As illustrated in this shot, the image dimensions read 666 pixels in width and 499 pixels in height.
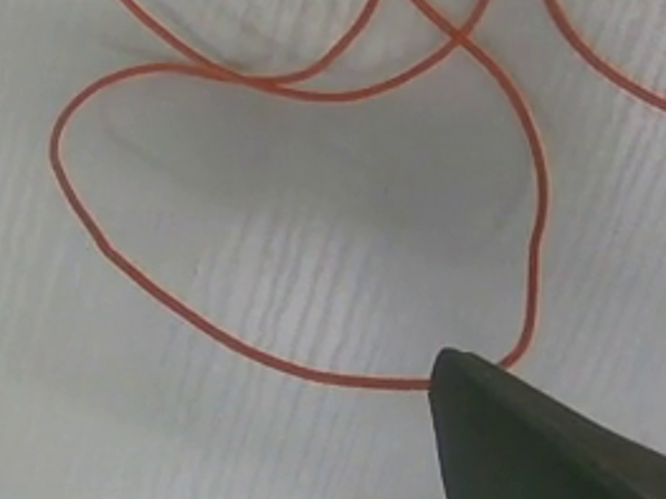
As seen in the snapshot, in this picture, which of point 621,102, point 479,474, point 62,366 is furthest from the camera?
point 62,366

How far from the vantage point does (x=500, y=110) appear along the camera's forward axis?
0.216 meters

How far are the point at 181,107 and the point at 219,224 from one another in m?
0.028

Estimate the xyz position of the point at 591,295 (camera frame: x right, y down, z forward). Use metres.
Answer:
(0.054, 0.010, 0.223)

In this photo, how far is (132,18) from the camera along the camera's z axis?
21.9cm

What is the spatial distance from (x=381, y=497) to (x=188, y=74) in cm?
11.0

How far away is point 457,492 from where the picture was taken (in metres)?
0.142

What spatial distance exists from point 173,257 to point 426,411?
0.069 m

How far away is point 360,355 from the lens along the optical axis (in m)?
0.233

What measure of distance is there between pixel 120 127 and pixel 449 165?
0.075 metres

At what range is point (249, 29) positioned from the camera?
21.7 centimetres

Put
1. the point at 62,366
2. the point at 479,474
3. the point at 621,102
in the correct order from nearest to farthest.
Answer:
the point at 479,474 < the point at 621,102 < the point at 62,366

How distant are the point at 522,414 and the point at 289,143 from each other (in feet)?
0.383

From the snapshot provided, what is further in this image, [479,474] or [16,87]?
[16,87]

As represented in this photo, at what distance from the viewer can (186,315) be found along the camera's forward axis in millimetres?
235

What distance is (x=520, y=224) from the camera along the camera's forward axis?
22.1 centimetres

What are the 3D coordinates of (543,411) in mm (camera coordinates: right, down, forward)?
(24, 19, 119)

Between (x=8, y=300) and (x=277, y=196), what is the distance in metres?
0.074

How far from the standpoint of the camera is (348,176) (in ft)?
0.730

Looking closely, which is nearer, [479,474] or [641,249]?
[479,474]

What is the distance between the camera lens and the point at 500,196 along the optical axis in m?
0.220

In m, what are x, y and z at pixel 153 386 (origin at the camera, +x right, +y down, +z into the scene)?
(-0.045, 0.034, 0.241)

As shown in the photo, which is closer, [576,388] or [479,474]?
[479,474]
